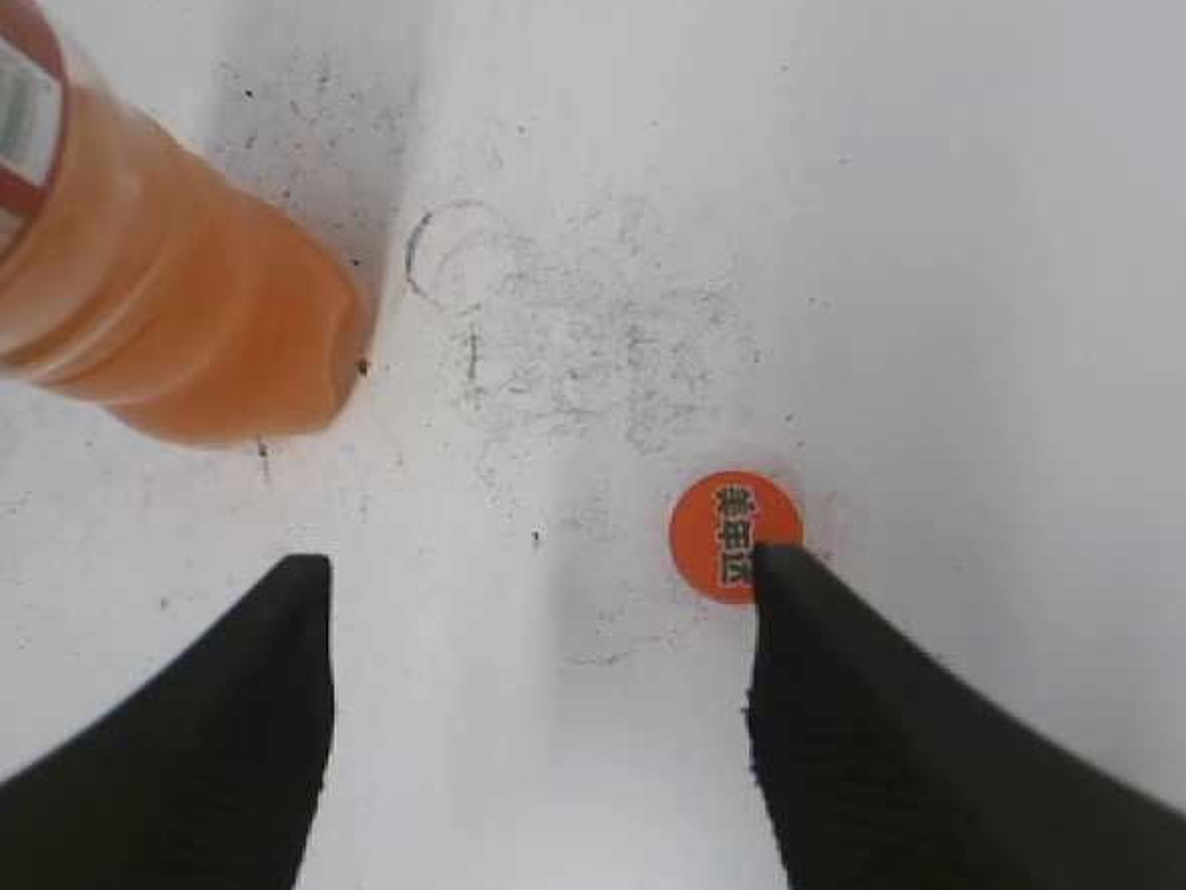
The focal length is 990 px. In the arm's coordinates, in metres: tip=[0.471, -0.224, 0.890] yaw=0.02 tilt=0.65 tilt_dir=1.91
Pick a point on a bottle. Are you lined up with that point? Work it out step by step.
Bottle: at (85, 262)
Where the gripper would land, going straight down: (646, 616)
Gap right in the picture ~ -0.073 m
Gap up in the picture ~ 0.056 m
Picture right, in the arm's axes = (cos(yaw), sin(yaw)) = (cos(0.02), sin(0.02)) = (1.000, 0.020)
Picture up, in the arm's axes = (-sin(yaw), cos(yaw)) = (-0.020, 1.000)
Move = gap right * picture right + gap up * picture up = -0.073 * (1.000, 0.020) + 0.056 * (-0.020, 1.000) = (-0.074, 0.055) m
Target = tip + move = (0.471, -0.224) + (-0.074, 0.055) = (0.397, -0.169) m
Length of the move = sqrt((-0.074)**2 + 0.055**2) = 0.092 m
Lined up (within 0.02 m)? 0.092 >= 0.02, so no
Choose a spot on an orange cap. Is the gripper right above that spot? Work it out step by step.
Orange cap: at (729, 514)
Where the gripper would land, going straight down: (646, 616)
Gap right in the picture ~ 0.020 m
Gap up in the picture ~ 0.022 m
Picture right, in the arm's axes = (cos(yaw), sin(yaw)) = (cos(0.02), sin(0.02)) = (1.000, 0.020)
Picture up, in the arm's axes = (-sin(yaw), cos(yaw)) = (-0.020, 1.000)
Move = gap right * picture right + gap up * picture up = 0.020 * (1.000, 0.020) + 0.022 * (-0.020, 1.000) = (0.020, 0.022) m
Target = tip + move = (0.471, -0.224) + (0.020, 0.022) = (0.491, -0.202) m
Length of the move = sqrt(0.020**2 + 0.022**2) = 0.030 m
Lined up (within 0.02 m)? 0.030 >= 0.02, so no
